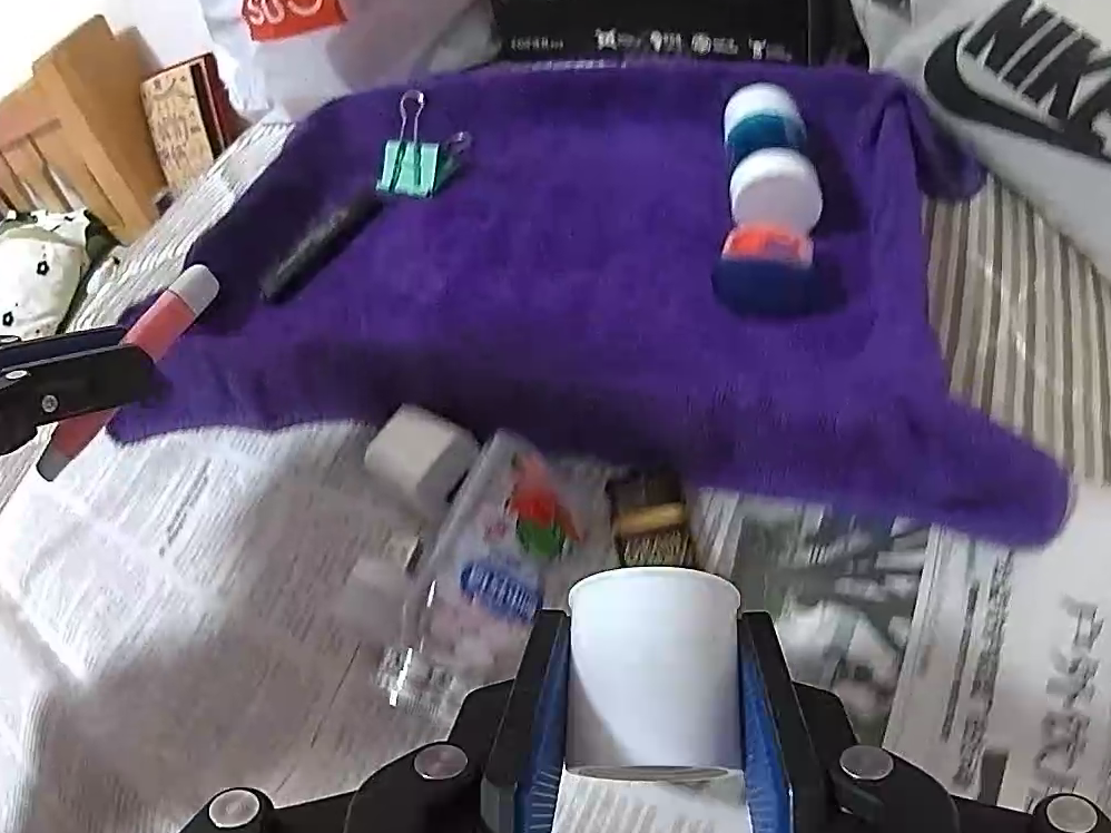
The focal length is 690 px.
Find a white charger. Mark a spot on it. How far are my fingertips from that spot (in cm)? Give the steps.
Where the fingertips would meet: at (658, 646), depth ≈ 12.9 cm
White charger: at (418, 459), depth ≈ 20.3 cm
Forward = object depth - fingertip depth = 20.3 - 12.9 = 7.4 cm
Right of the fingertips ≈ -7.4 cm
Down from the fingertips ≈ -3.6 cm
Straight-line distance = √(forward² + right² + down²) = √(7.4² + (-7.4)² + (-3.6)²) = 11.1 cm
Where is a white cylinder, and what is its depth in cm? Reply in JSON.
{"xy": [654, 659], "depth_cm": 10.0}
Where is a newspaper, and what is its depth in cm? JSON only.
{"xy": [1063, 648], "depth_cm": 16.7}
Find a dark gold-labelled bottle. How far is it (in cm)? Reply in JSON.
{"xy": [654, 520], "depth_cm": 20.1}
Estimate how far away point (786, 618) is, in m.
0.19
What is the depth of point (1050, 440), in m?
0.21
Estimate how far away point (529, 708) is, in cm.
9.1
